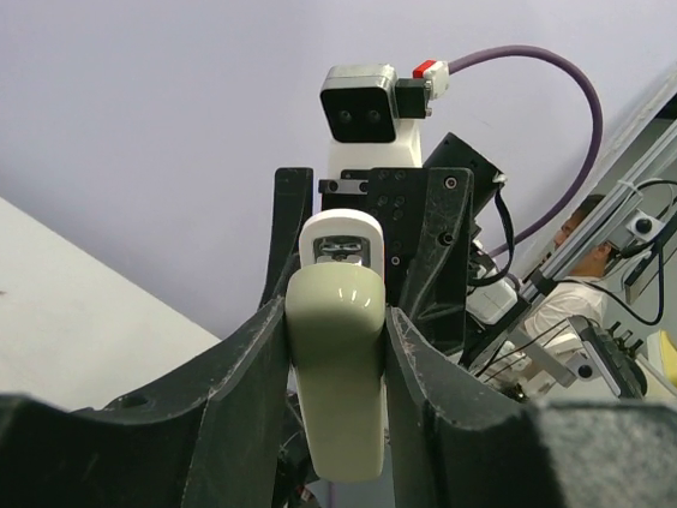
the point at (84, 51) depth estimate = 0.705m.
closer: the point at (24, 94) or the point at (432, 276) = The point at (432, 276).
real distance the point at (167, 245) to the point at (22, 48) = 0.351m.
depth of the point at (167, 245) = 0.789m.
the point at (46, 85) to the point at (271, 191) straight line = 0.369m.
